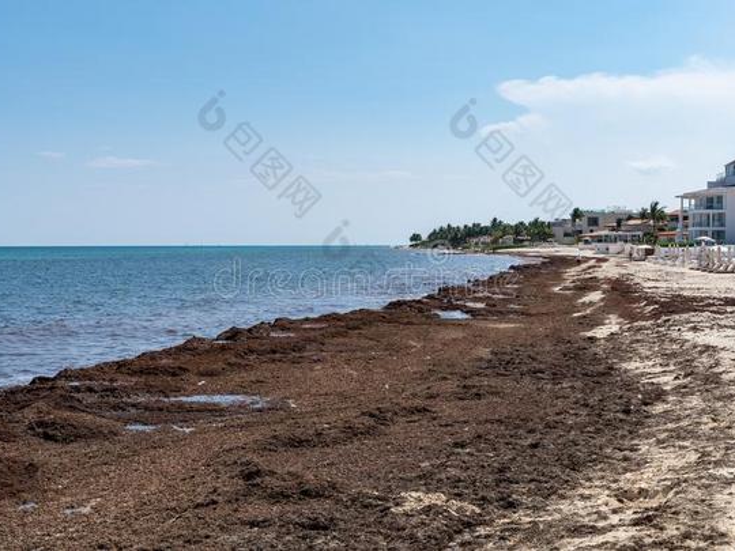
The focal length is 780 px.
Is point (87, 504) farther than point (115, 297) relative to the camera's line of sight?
No

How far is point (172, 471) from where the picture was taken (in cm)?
806

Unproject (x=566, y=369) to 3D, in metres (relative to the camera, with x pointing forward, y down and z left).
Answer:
(13.51, 1.63, -3.46)

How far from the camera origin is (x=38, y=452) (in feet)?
30.3

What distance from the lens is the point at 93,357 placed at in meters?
20.0

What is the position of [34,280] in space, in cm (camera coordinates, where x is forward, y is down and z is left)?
(6953, 48, 2944)

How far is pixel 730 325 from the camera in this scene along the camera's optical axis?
52.5 feet

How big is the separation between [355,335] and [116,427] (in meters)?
11.0

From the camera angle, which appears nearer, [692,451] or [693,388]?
[692,451]

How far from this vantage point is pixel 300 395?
498 inches

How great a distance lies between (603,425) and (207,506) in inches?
185

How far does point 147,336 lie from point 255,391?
12676mm

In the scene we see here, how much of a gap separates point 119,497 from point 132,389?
6270mm

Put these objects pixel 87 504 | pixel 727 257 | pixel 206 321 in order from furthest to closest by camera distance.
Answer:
pixel 727 257
pixel 206 321
pixel 87 504

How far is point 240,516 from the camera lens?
6243 millimetres

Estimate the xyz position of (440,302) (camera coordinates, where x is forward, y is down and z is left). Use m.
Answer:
(32.27, 1.13, -3.02)

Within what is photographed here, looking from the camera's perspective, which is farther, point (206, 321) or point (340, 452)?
point (206, 321)

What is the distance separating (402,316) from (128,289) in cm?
3309

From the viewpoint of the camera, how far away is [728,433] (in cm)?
782

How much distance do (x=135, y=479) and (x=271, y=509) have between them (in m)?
2.13

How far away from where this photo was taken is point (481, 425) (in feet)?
30.5

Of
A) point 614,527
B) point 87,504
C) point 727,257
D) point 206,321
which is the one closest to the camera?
point 614,527

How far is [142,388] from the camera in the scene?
44.0 feet
